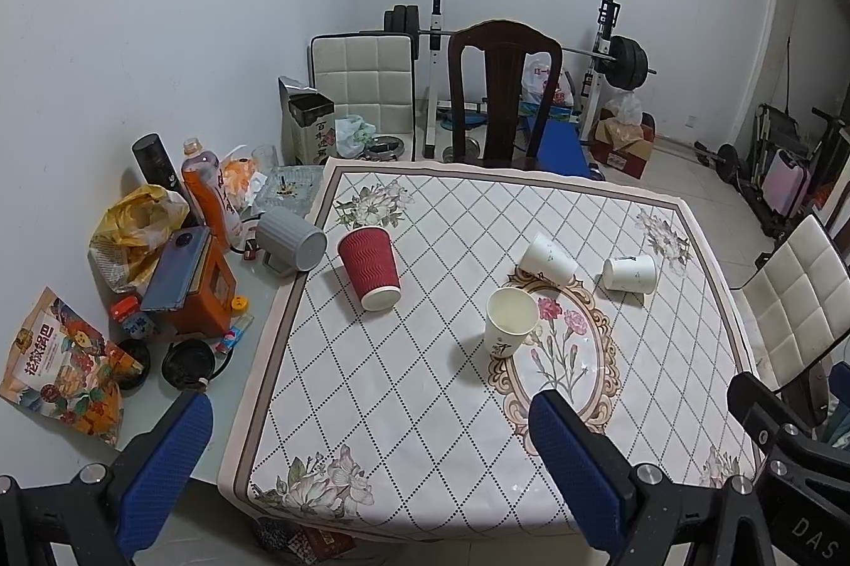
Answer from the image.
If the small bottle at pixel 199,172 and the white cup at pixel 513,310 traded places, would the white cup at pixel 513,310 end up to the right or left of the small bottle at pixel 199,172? left
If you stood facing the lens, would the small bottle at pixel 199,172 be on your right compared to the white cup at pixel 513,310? yes
